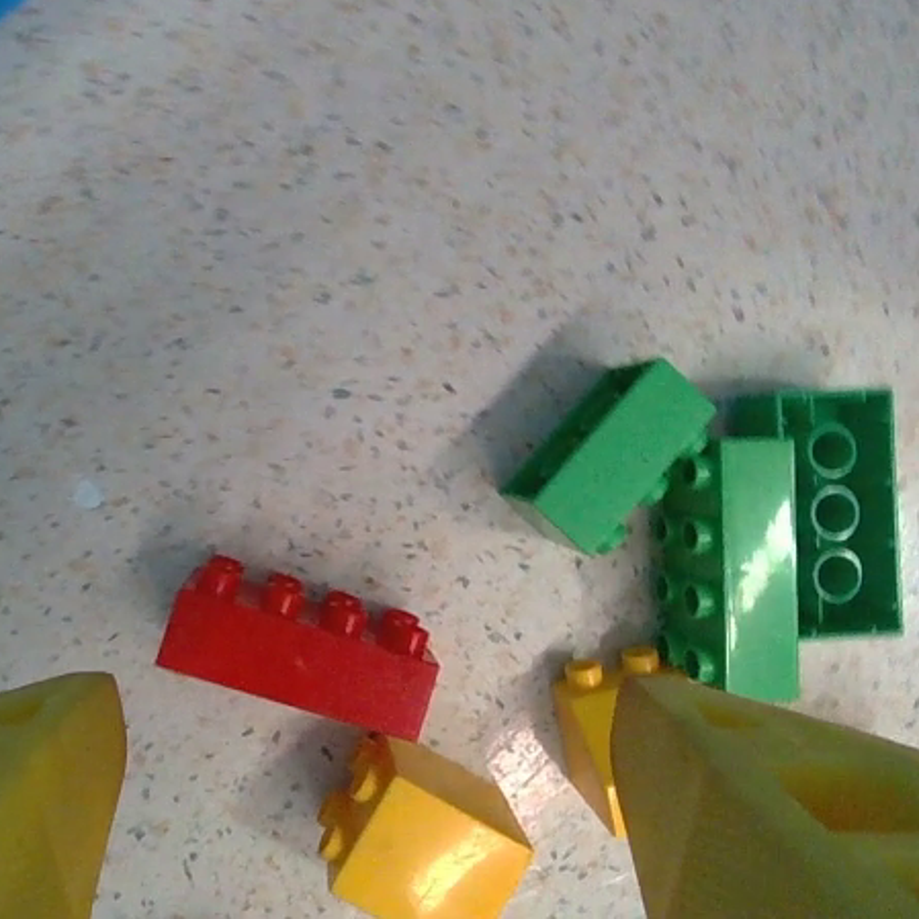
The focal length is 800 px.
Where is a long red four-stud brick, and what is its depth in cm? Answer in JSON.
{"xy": [295, 649], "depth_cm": 18.3}
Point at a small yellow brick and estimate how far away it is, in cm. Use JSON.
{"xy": [428, 838], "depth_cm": 18.3}
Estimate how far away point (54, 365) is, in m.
0.21
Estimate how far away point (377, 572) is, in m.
0.22
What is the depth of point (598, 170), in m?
0.22
